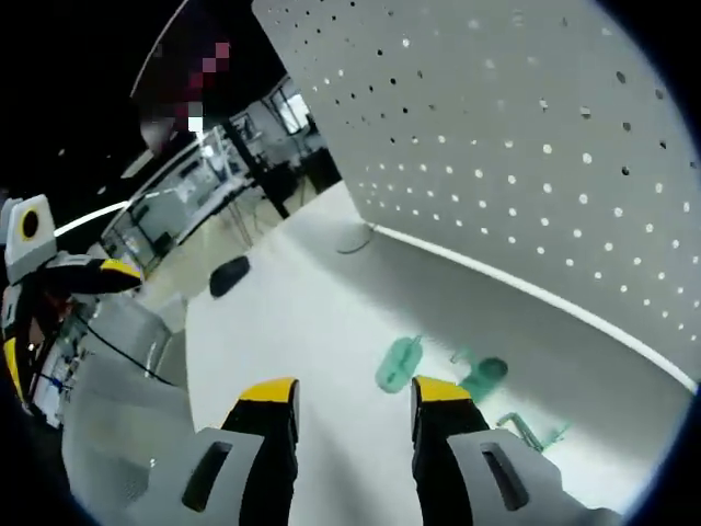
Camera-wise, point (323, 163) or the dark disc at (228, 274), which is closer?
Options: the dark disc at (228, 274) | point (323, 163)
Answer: the dark disc at (228, 274)
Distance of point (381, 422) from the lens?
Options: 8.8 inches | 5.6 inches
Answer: 5.6 inches
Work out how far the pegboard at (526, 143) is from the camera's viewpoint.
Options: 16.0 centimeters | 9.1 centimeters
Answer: 9.1 centimeters
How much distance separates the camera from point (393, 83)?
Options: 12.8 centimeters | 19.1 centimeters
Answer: 12.8 centimeters
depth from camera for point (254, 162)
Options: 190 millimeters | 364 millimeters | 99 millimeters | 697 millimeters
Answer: 697 millimeters
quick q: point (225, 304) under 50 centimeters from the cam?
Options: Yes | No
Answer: Yes
